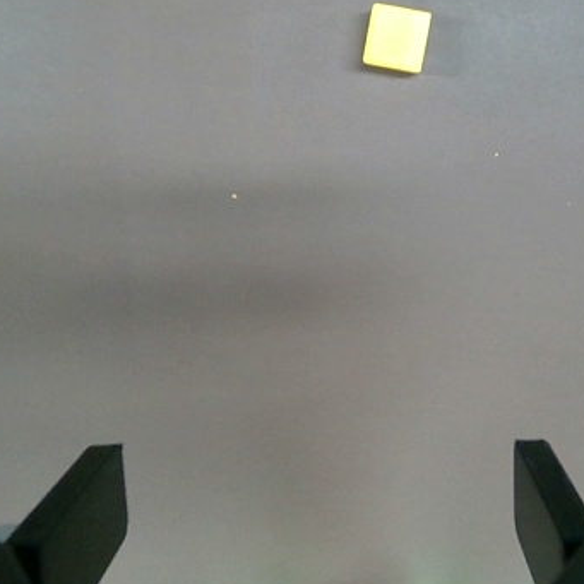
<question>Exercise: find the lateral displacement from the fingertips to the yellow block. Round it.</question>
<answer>4 cm right</answer>
